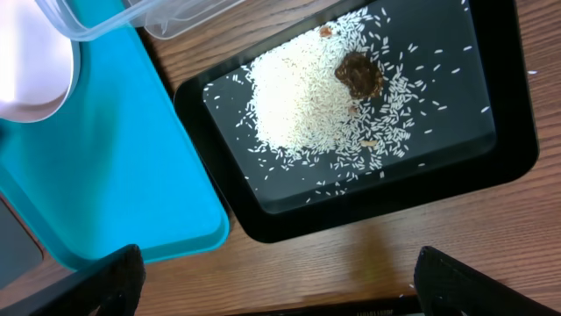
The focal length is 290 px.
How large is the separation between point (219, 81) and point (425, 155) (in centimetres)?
21.6

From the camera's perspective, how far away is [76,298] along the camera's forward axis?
6.5cm

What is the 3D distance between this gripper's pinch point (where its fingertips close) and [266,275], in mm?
312

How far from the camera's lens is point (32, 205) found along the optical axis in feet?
1.32

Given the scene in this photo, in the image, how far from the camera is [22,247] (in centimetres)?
42.7

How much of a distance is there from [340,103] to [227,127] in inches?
4.68

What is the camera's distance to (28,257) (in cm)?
43.2

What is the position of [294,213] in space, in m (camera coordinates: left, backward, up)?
(-0.018, -0.328, -0.066)

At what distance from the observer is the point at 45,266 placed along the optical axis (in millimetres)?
461

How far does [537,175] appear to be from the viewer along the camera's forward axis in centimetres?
26.7

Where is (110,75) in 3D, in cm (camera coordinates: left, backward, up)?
(17.9, -30.2, 8.6)

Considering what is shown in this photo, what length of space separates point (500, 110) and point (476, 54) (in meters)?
0.05

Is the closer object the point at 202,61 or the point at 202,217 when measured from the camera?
the point at 202,61

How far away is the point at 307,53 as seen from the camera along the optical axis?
255mm

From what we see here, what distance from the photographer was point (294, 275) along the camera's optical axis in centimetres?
37.2

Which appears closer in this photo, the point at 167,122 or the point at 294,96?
the point at 294,96

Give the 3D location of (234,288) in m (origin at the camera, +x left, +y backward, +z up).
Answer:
(0.062, -0.402, -0.187)

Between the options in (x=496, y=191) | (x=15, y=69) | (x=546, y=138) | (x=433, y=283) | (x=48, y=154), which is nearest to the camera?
(x=433, y=283)

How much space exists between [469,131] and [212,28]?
258 mm

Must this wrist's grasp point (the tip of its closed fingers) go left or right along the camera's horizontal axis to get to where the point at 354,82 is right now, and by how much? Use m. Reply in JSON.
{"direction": "right", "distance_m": 0.065}

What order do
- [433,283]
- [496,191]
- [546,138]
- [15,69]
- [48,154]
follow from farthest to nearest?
1. [48,154]
2. [15,69]
3. [496,191]
4. [546,138]
5. [433,283]

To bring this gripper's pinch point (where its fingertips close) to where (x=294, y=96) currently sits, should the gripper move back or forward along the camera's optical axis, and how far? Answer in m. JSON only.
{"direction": "forward", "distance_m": 0.177}

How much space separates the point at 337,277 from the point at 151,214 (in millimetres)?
255

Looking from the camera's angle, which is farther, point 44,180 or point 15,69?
point 44,180

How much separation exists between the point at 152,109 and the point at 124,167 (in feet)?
0.30

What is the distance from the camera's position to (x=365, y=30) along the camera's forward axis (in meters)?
0.24

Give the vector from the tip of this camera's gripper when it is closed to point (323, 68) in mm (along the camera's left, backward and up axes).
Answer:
(-41, -163, 114)
